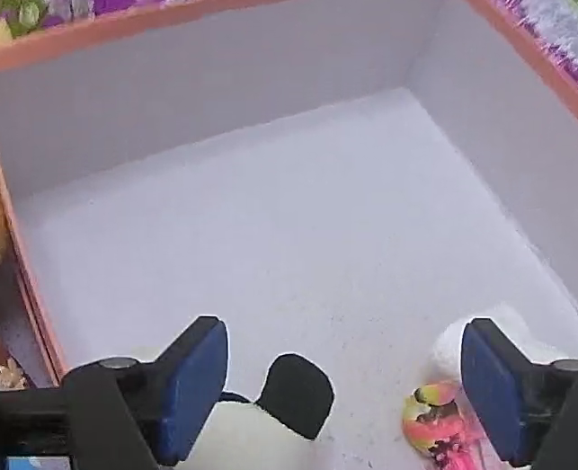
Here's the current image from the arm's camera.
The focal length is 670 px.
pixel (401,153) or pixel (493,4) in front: Pixel (493,4)
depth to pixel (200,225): 0.402 metres
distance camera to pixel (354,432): 0.349 metres
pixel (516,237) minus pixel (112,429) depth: 0.352 metres
